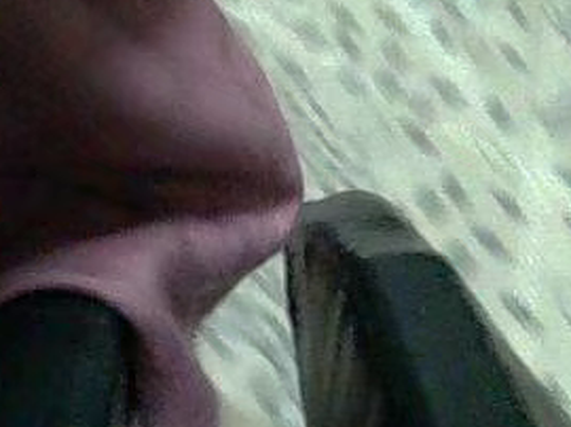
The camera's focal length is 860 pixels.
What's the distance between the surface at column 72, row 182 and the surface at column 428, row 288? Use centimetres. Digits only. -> 3.6
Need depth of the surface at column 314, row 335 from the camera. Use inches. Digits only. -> 3.3
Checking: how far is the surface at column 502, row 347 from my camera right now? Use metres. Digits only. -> 0.072
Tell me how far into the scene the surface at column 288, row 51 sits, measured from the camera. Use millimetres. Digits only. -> 211
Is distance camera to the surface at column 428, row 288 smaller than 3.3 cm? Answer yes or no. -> No.
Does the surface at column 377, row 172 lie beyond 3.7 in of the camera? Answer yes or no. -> Yes.
